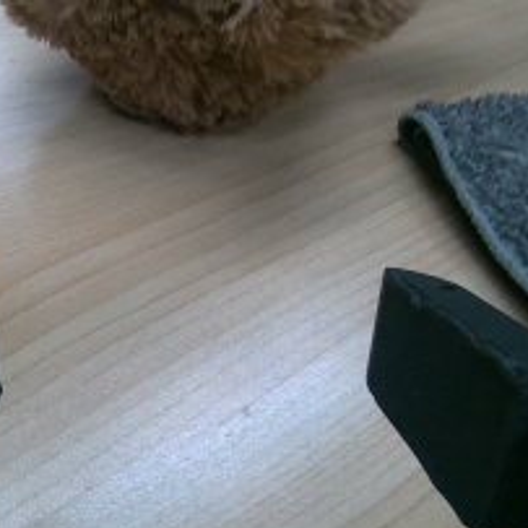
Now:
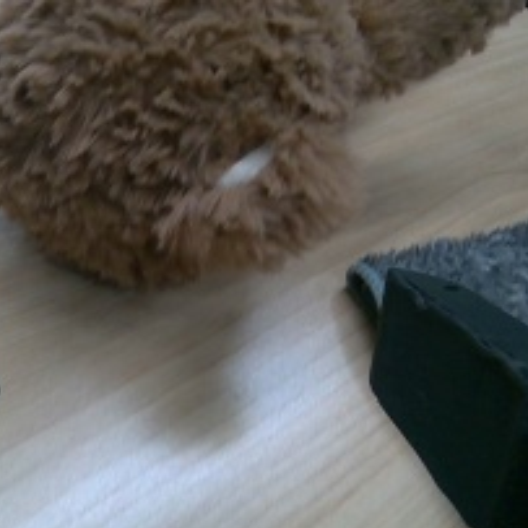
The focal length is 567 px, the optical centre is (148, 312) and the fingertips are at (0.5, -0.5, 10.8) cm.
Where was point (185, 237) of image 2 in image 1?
[253, 30]
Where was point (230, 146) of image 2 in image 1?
out of view
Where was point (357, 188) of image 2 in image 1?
out of view
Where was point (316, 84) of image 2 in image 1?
out of view
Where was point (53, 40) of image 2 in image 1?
out of view
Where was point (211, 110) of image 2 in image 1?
out of view
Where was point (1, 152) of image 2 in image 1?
out of view
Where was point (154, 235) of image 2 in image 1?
[223, 33]
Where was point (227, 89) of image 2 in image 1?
out of view
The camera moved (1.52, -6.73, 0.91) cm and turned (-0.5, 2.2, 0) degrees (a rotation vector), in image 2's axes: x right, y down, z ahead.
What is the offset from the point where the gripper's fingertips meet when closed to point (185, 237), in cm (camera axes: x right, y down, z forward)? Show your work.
Match in image 1: (253, 30)
Lens distortion: small
Without the rotation = (253, 30) rotated by (0.5, -2.2, 0) degrees = (231, 26)
Parallax in y = 26 - 237 = -211 px
Pixels from centre = 26 - 312 = -286 px
Depth = (focal length * move down - pixels from centre * move ahead) / parallax = (567 * (-6.73) - (-286) * 0.91) / (-211) = (-3815.91 - (-260.26)) / (-211) = -3555.65 / (-211) = 16.9 cm
Right of the camera = (x - centre x) * depth / focal length = (185 - 148) * 16.9 / 567 = 1.1 cm
Down from the camera = (y - centre y) * depth / focal length = (237 - 312) * 16.9 / 567 = -2.2 cm
From the fingertips = (right, down, depth) - fingertips = (1.1, -2.2, 16.9) - (0.5, -0.5, 10.8) = (0.6, -1.7, 6.1) cm
Between the fingers? no
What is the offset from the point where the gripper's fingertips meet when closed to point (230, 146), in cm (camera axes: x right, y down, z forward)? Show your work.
Match in image 1: out of view, so can't triangulate
Depth ~ 16.2 cm
Right of the camera = (x - centre x) * depth / focal length = (230 - 148) * 16.2 / 567 = 2.3 cm
Down from the camera = (y - centre y) * depth / focal length = (146 - 312) * 16.2 / 567 = -4.7 cm
From the fingertips = (right, down, depth) - fingertips = (2.3, -4.7, 16.2) - (0.5, -0.5, 10.8) = (1.8, -4.2, 5.4) cm
Between the fingers? no
